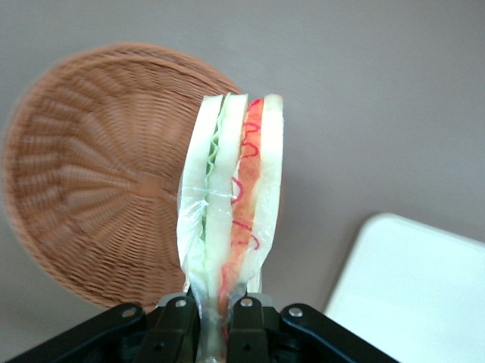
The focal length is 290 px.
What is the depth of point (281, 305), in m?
0.403
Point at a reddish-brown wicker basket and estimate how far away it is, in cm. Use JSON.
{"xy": [92, 189], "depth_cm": 34.9}
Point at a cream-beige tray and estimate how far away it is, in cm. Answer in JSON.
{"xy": [417, 295], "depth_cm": 40.2}
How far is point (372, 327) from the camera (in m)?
0.410
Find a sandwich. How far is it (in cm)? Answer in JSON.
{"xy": [231, 197], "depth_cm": 14.4}
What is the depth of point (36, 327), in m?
0.401
